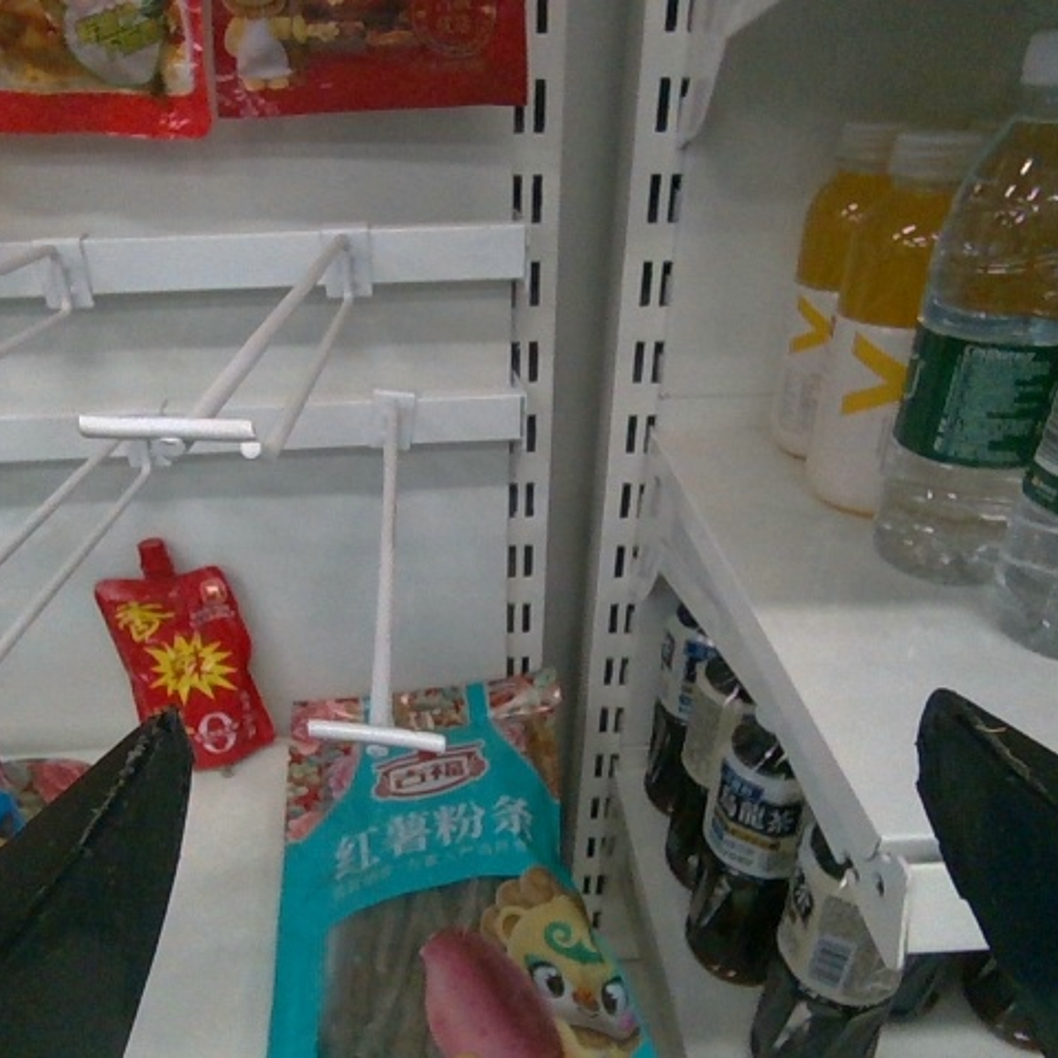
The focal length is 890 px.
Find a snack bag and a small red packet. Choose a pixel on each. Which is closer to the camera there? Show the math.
Snack bag: at (113, 67), depth ≈ 41.2 cm
Small red packet: at (177, 629), depth ≈ 60.9 cm
Compare the depths: 41.2 < 60.9
Answer: snack bag
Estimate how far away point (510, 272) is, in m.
0.495
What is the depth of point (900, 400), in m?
0.406
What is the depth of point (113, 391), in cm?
52.1
